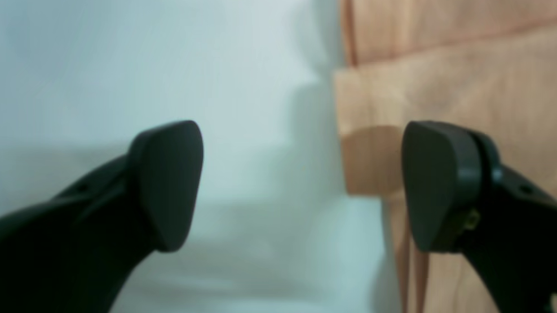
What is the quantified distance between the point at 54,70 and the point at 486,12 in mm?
266

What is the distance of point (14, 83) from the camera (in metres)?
0.251

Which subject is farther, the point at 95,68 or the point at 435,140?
the point at 95,68

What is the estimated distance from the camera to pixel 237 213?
7.36 inches

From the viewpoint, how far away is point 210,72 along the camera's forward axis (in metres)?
0.177

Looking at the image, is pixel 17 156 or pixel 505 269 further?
pixel 17 156

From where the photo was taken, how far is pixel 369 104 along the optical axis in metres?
0.122

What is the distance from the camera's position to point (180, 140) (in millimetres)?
99

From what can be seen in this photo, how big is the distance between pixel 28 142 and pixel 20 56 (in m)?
0.065

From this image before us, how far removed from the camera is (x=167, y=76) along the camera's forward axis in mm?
191

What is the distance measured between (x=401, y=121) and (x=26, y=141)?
28.5 cm

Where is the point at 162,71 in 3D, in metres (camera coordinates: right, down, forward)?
(-0.068, -0.051, 0.192)

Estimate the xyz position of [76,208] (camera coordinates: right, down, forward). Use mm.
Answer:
(-41, 11, 67)

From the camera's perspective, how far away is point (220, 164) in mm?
186

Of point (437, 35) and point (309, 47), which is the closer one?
point (437, 35)

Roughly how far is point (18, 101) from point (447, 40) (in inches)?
11.78

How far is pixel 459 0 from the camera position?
0.107 m

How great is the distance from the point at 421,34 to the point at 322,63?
49 mm

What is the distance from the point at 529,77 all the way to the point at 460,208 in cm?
7.4

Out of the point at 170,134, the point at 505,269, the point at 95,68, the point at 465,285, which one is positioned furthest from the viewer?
the point at 95,68

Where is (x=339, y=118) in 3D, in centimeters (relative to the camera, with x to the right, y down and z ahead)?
(2.6, -1.6, 12.7)

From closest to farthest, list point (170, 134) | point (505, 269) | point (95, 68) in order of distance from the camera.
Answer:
1. point (505, 269)
2. point (170, 134)
3. point (95, 68)

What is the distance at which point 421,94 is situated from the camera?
0.116 metres
